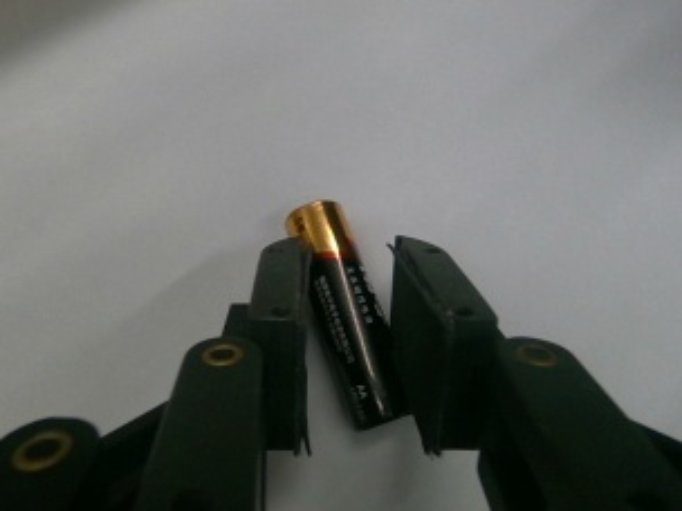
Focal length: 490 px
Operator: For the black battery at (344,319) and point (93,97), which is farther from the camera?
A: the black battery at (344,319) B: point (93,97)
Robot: B
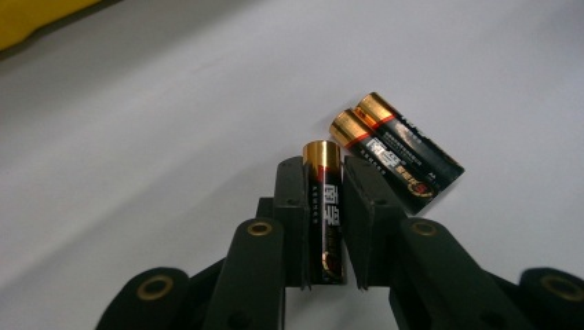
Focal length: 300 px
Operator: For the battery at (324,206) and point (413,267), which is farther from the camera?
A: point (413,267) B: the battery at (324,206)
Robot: B
